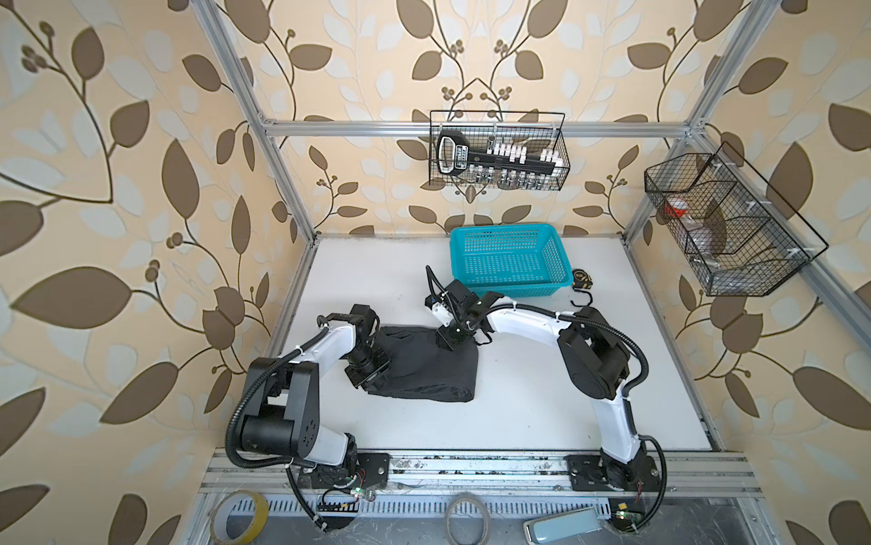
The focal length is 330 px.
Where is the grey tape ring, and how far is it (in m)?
(463, 494), 0.737 m
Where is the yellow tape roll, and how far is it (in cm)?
(220, 516), 67.6 cm
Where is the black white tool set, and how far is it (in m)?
(454, 156), 0.866 m
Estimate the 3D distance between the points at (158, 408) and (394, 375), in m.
0.478
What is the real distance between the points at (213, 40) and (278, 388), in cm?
79.8
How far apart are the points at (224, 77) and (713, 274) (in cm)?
117.3
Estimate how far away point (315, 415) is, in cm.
47.8
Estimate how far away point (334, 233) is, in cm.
126.6
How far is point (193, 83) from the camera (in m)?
0.717
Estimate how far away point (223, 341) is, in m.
0.831
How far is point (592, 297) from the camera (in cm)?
105.8
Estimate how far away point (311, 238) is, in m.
1.253
